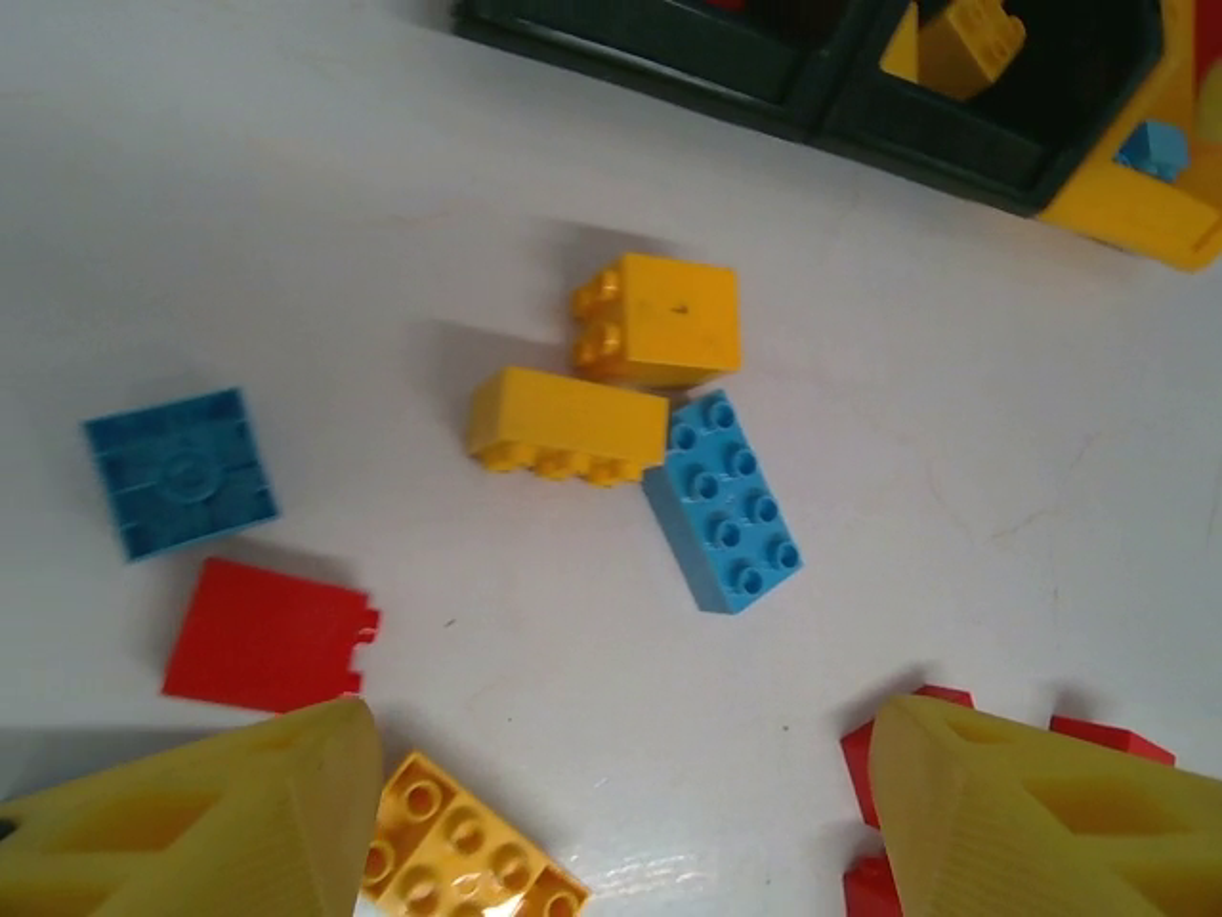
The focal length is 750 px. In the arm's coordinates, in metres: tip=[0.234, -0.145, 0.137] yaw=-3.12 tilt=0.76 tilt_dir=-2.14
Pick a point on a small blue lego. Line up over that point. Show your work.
Small blue lego: at (184, 482)
Spot straight below the gripper: (408, 656)
Offset right in the picture ≈ -0.055 m
Offset up in the picture ≈ 0.042 m
Picture right, in the arm's axes = (cos(yaw), sin(yaw)) = (cos(-3.12), sin(-3.12)) = (-1.000, -0.022)
Picture up, in the arm's axes = (-sin(yaw), cos(yaw)) = (0.022, -1.000)
Move = offset right × picture right + offset up × picture up = -0.055 × (-1.000, -0.022) + 0.042 × (0.022, -1.000) = (0.056, -0.041) m
New position = tip + move = (0.234, -0.145) + (0.056, -0.041) = (0.290, -0.186) m
Length of the move = √(0.056² + (-0.041)²) = 0.069 m
Lined up already (within 0.02 m)? 0.069 ≥ 0.02, so no
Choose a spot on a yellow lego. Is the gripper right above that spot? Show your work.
Yellow lego: at (655, 316)
Spot straight below the gripper: (408, 656)
Offset right in the picture ≈ 0.059 m
Offset up in the picture ≈ 0.093 m
Picture right, in the arm's axes = (cos(yaw), sin(yaw)) = (cos(-3.12), sin(-3.12)) = (-1.000, -0.022)
Picture up, in the arm's axes = (-sin(yaw), cos(yaw)) = (0.022, -1.000)
Move = offset right × picture right + offset up × picture up = 0.059 × (-1.000, -0.022) + 0.093 × (0.022, -1.000) = (-0.057, -0.094) m
New position = tip + move = (0.234, -0.145) + (-0.057, -0.094) = (0.177, -0.239) m
Length of the move = √((-0.057)² + (-0.094)²) = 0.110 m
Lined up (within 0.02 m)? 0.110 ≥ 0.02, so no
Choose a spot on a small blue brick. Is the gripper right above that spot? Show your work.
Small blue brick: at (711, 497)
Spot straight below the gripper: (408, 656)
Offset right in the picture ≈ 0.081 m
Offset up in the picture ≈ 0.043 m
Picture right, in the arm's axes = (cos(yaw), sin(yaw)) = (cos(-3.12), sin(-3.12)) = (-1.000, -0.022)
Picture up, in the arm's axes = (-sin(yaw), cos(yaw)) = (0.022, -1.000)
Move = offset right × picture right + offset up × picture up = 0.081 × (-1.000, -0.022) + 0.043 × (0.022, -1.000) = (-0.080, -0.045) m
New position = tip + move = (0.234, -0.145) + (-0.080, -0.045) = (0.154, -0.190) m
Length of the move = √((-0.080)² + (-0.045)²) = 0.092 m
Lined up (within 0.02 m)? 0.092 ≥ 0.02, so no
